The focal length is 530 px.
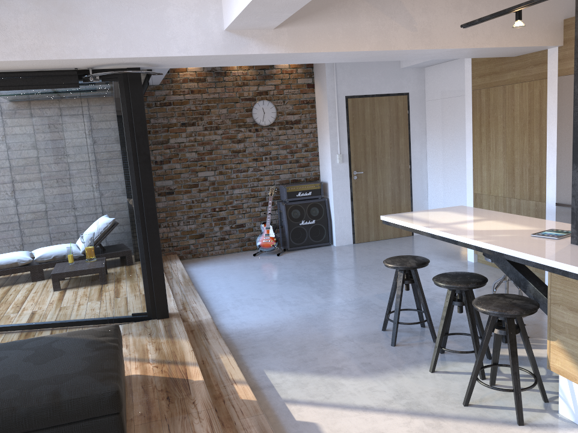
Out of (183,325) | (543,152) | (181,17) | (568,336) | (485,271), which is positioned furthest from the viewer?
(485,271)

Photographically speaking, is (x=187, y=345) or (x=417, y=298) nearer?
(x=187, y=345)

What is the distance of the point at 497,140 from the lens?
224 inches

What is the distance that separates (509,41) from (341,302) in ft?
9.10

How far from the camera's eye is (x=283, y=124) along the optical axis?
777cm

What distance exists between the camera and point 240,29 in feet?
12.6

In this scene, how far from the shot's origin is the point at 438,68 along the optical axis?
7.52 metres

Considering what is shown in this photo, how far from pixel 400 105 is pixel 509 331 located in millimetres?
5343

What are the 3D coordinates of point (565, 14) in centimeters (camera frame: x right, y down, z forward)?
(242, -178, 471)

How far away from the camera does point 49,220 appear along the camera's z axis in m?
4.37

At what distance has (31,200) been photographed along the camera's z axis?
4.35m

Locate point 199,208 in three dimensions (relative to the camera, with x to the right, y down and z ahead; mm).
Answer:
(-1260, -118, 7555)

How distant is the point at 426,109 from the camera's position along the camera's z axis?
7.90 meters

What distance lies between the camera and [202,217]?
7581mm

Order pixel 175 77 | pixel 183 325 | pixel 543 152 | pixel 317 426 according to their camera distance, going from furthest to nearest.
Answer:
pixel 175 77 > pixel 543 152 > pixel 183 325 > pixel 317 426

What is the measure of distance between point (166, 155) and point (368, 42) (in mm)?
3924

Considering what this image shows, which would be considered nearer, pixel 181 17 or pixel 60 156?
pixel 181 17

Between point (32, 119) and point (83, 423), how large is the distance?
2.73 m

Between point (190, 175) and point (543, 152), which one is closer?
point (543, 152)

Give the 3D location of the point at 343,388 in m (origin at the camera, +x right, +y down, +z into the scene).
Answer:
(0.35, 1.12, 3.45)

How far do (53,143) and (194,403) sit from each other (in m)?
2.49

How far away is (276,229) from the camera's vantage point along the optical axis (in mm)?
7936

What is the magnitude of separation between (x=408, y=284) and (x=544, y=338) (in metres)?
1.08
